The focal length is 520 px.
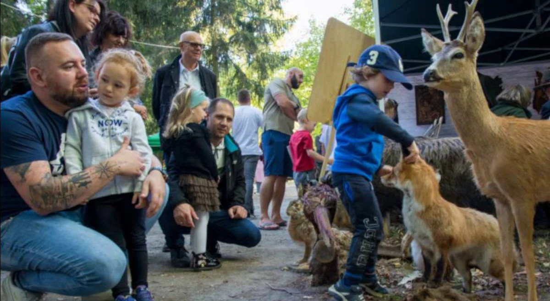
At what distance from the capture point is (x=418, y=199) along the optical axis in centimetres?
375

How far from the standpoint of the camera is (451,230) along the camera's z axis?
3689 mm

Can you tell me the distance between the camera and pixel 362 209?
140 inches

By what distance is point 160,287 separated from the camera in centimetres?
409

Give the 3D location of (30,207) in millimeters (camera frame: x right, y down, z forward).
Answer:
(-1212, 280, 2566)

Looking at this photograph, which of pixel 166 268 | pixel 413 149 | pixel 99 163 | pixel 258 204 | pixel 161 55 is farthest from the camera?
pixel 161 55

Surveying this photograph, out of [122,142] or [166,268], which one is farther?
[166,268]

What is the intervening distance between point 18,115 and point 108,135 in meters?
0.61

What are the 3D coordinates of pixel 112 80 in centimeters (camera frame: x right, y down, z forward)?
(-98, -42, 314)

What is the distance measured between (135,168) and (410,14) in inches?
254

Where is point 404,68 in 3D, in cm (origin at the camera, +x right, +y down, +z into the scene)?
(255, -161, 1019)

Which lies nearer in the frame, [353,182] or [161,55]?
[353,182]

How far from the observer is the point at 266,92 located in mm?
7664

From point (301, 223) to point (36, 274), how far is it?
261cm

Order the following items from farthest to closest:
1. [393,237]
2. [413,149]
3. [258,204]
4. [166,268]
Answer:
[258,204] > [393,237] > [166,268] > [413,149]

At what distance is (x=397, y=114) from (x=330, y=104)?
4215 millimetres

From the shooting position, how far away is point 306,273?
14.7 feet

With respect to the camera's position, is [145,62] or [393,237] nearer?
[145,62]

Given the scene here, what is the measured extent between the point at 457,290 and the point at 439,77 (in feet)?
4.69

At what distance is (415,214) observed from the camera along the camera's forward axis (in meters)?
3.76

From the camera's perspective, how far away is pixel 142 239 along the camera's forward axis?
128 inches

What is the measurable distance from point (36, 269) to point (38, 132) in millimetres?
668

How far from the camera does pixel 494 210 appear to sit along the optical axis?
230 inches
